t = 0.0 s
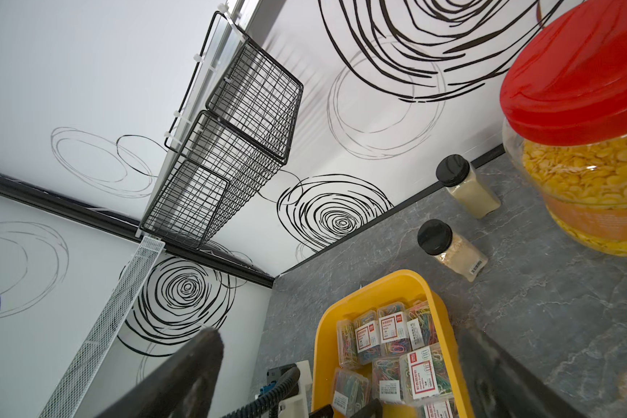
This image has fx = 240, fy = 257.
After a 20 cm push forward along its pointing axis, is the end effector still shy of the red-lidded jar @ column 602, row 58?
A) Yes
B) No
B
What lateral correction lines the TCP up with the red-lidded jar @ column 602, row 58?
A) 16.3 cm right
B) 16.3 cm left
A
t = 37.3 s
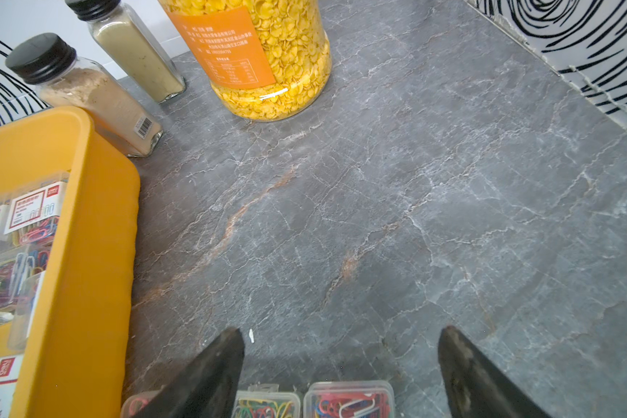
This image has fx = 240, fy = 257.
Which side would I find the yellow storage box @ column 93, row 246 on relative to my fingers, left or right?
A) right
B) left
B
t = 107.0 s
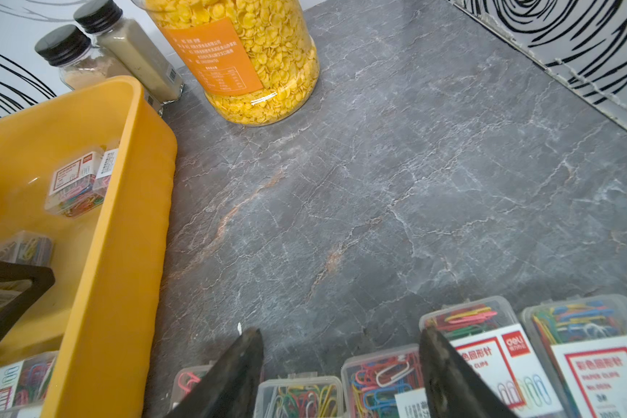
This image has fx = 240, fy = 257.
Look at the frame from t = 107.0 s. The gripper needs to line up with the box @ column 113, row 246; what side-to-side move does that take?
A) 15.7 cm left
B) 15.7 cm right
A
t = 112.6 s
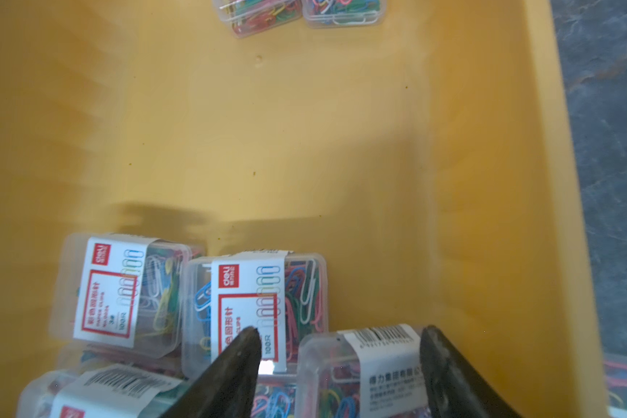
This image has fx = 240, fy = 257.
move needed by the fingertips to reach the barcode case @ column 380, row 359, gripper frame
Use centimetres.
1.4 cm right; 0.1 cm down; 0.7 cm back
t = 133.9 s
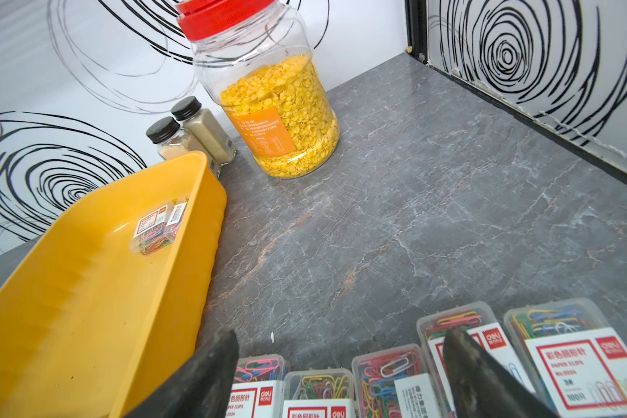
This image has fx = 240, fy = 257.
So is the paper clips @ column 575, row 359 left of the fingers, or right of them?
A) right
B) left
A
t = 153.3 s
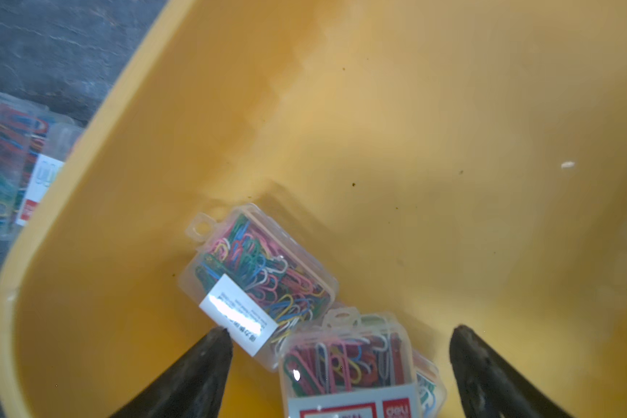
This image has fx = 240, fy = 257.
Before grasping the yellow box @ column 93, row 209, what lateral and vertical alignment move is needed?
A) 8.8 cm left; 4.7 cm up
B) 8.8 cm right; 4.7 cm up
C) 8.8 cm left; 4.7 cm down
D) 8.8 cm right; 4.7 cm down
A
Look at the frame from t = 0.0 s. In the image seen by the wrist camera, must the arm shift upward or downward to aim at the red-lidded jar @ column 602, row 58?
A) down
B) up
B
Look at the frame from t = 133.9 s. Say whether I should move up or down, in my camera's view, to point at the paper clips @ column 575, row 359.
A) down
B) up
A
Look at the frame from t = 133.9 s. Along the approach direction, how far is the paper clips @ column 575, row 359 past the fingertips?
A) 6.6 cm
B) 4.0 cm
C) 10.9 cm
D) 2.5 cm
D
